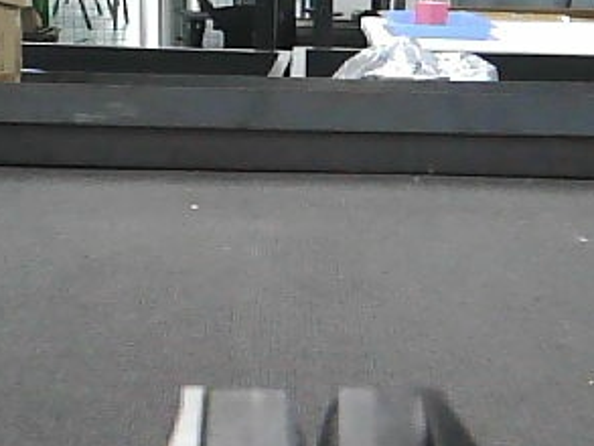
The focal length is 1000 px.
[request] Next: the point at (457, 284) or the point at (260, 394), which is closer to the camera?
[reply] point at (260, 394)
[request] What's the z-distance of the point at (106, 282) from the camera, in centimeters? Leave out the unit.
[reply] 64.6
[request] The point at (59, 384) to the point at (457, 284), how far, in centimeters? Leave out the unit.
[reply] 26.6
[request] I'd like the distance from the camera to the point at (240, 392). Answer in centimeters. Leave out the unit.
[reply] 10.9
